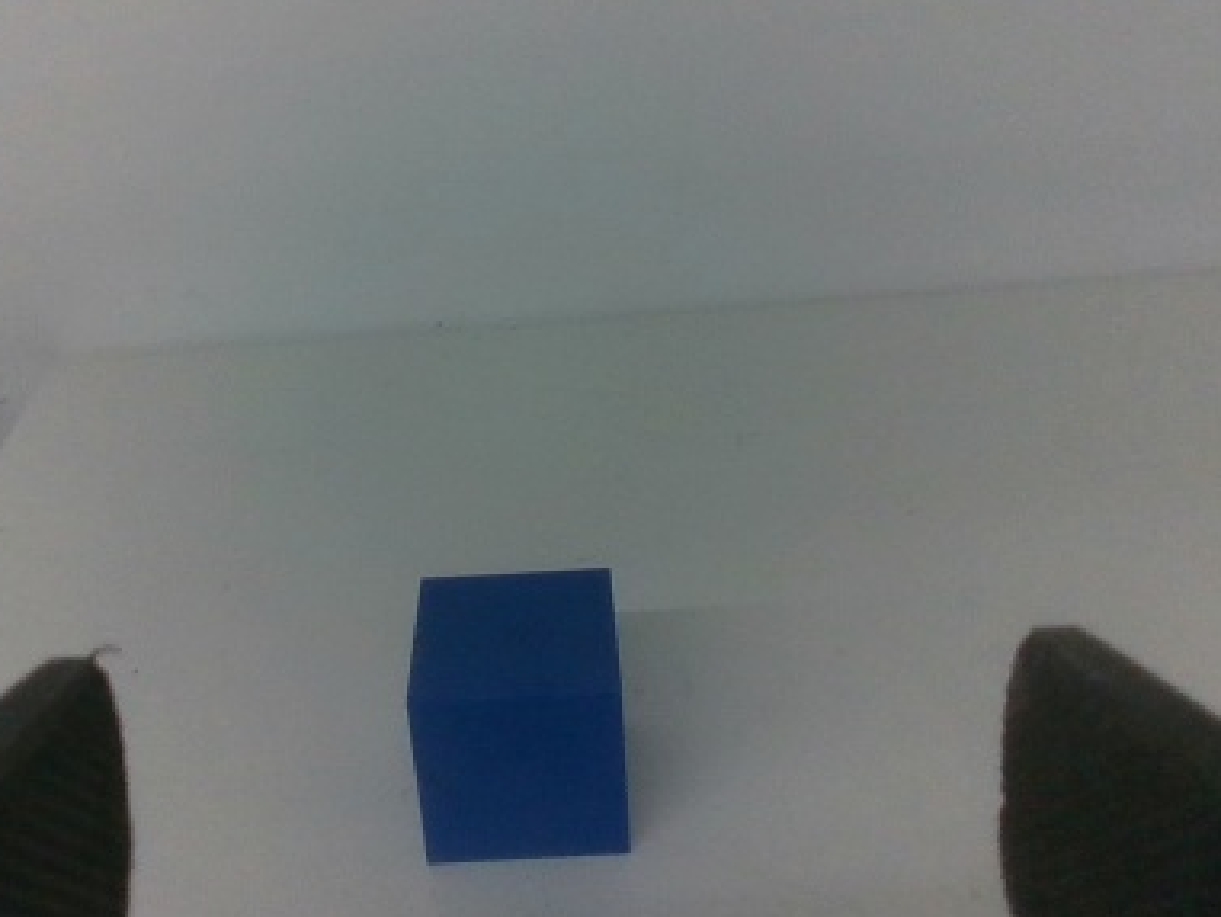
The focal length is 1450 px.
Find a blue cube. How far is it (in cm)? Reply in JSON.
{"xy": [511, 665], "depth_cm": 34.6}
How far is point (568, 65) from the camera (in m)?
0.584
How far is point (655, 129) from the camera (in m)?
0.596
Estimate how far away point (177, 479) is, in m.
0.540
